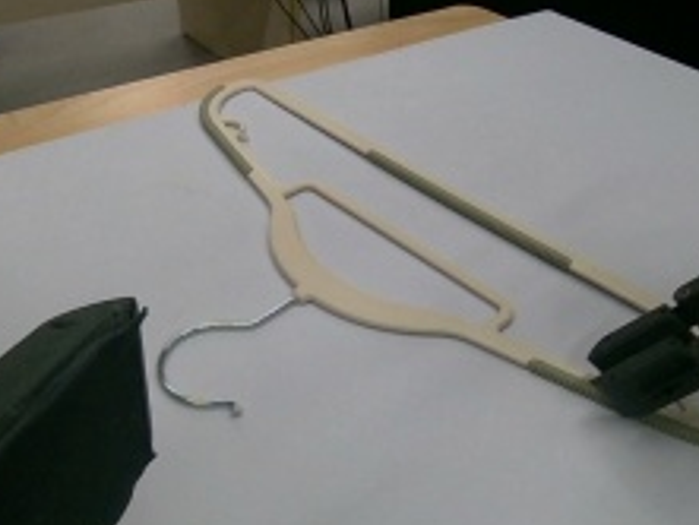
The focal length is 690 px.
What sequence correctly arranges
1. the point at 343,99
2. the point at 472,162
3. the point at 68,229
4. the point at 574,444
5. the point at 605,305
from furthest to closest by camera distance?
the point at 343,99
the point at 472,162
the point at 68,229
the point at 605,305
the point at 574,444

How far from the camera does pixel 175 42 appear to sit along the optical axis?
81.74 inches

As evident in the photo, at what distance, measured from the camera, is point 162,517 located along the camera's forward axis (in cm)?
23.8

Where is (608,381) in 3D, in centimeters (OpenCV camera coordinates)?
(10.4, 4.8, 27.1)

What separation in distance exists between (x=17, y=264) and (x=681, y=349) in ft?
0.999

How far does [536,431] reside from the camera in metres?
0.273

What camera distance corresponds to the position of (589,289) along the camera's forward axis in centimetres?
34.5

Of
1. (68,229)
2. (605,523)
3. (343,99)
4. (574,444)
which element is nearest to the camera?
(605,523)

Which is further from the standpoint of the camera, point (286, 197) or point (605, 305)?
point (286, 197)

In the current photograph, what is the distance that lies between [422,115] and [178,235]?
0.206 metres

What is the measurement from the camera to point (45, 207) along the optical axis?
38.0 centimetres

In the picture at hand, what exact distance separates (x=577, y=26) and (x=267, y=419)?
0.530 metres

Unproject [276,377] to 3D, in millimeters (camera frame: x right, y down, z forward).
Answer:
(-31, 49, 291)

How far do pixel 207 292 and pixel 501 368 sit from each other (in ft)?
0.468

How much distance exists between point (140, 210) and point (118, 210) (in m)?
0.012

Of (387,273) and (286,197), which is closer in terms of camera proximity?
(387,273)

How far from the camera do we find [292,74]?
0.573m

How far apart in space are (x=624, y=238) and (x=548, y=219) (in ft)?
0.141

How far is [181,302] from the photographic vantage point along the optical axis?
1.068 ft

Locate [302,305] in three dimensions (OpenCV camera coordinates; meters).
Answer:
(-0.022, 0.020, 0.327)

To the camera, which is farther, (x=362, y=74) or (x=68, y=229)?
(x=362, y=74)

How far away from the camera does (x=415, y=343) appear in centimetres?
31.1

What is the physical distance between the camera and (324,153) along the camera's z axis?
17.32 inches
